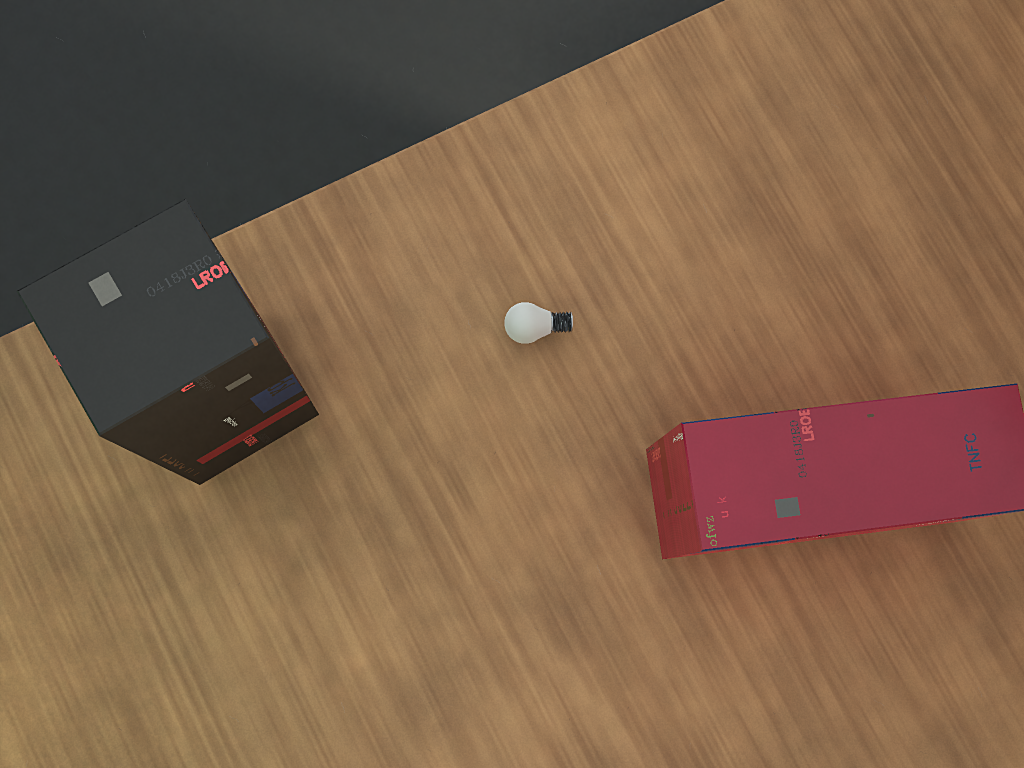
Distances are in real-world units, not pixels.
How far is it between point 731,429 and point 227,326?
0.780ft

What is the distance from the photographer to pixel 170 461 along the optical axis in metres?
0.53

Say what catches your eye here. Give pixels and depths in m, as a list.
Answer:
- box (168,348): 0.442 m

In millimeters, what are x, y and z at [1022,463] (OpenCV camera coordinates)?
(242, 38, 547)

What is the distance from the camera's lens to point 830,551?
63.1 cm

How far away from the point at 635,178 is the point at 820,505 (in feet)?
0.75

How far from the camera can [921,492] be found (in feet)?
1.77

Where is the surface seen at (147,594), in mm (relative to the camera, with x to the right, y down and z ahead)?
(-191, 111, 605)

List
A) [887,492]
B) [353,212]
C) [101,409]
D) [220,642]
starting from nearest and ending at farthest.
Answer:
[101,409] < [887,492] < [220,642] < [353,212]

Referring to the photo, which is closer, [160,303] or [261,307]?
[160,303]

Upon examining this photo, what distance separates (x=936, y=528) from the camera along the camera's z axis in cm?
63.7

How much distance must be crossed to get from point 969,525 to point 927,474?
117mm

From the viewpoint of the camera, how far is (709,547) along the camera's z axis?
1.740ft

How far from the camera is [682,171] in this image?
0.67 meters

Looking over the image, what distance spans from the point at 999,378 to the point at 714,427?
0.709 feet

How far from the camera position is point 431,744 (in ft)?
1.97

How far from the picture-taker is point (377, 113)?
1.49 meters
